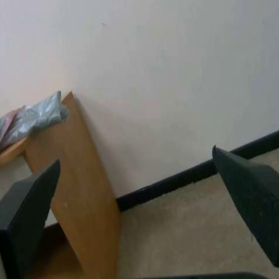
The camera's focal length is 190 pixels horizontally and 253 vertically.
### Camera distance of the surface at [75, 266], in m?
About 0.61 m

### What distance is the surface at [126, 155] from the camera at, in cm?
About 75 cm

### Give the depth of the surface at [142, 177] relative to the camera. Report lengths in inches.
About 31 in

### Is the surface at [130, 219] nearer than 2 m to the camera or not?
Yes

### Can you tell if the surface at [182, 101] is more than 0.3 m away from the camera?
Yes

